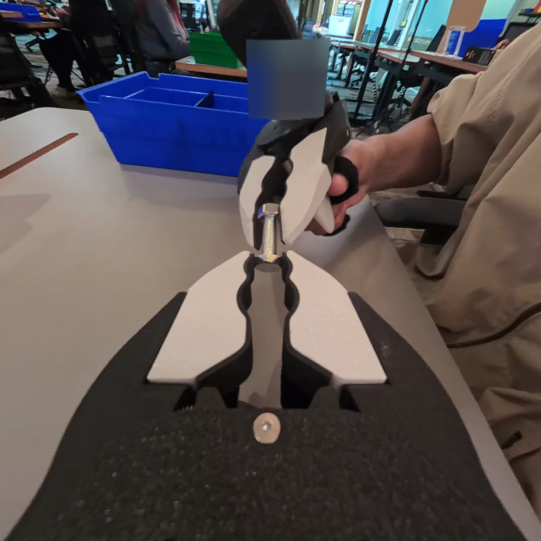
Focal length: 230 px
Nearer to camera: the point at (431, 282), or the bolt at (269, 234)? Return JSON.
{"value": "bolt at (269, 234)"}
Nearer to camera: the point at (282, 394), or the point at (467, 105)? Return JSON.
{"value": "point at (282, 394)"}
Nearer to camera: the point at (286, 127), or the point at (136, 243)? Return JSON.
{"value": "point at (286, 127)"}
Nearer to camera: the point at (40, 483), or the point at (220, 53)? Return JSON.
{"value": "point at (40, 483)"}
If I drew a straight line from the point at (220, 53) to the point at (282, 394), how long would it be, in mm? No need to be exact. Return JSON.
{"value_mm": 1787}
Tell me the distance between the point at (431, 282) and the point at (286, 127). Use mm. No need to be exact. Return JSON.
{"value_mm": 336}
